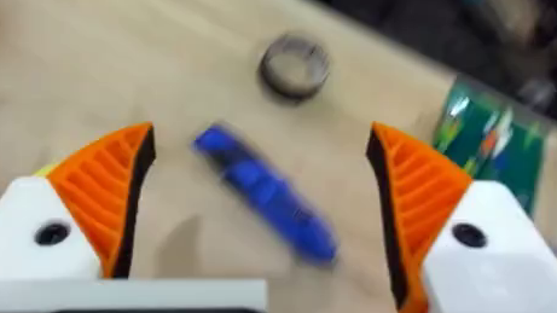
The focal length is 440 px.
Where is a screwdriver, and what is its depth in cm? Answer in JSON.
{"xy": [262, 192], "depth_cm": 50.0}
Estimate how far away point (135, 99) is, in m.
0.545
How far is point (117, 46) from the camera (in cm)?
56.6
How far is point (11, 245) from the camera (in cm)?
11.6
